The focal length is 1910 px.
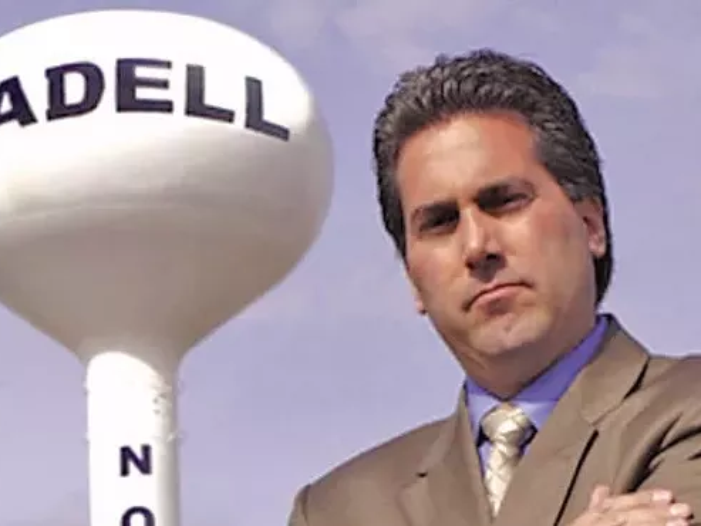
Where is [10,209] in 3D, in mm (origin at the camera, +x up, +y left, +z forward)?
(444, 2827, 15959)

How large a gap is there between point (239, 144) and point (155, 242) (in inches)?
42.6

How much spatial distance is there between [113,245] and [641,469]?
1345cm

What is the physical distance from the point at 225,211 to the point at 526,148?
13.1 m

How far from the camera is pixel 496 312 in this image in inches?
111

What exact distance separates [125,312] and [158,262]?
0.83m

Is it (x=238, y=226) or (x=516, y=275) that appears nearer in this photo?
(x=516, y=275)

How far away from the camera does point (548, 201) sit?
2.88 metres

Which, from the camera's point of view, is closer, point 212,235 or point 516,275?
point 516,275

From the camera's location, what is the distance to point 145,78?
1569 centimetres

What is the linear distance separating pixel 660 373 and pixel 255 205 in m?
13.2

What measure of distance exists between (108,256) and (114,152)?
91 cm

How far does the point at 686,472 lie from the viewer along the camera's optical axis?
8.90 feet

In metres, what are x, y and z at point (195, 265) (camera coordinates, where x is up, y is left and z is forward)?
(-0.02, 1.31, 16.13)

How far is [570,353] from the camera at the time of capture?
115 inches

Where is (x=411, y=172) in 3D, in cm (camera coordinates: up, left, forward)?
(14, -9, 296)

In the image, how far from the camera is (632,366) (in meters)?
2.97

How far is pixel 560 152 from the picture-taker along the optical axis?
2.93 meters

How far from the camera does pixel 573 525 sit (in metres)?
2.65

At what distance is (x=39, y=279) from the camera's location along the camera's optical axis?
1637 centimetres

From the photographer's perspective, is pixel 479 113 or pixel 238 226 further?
pixel 238 226
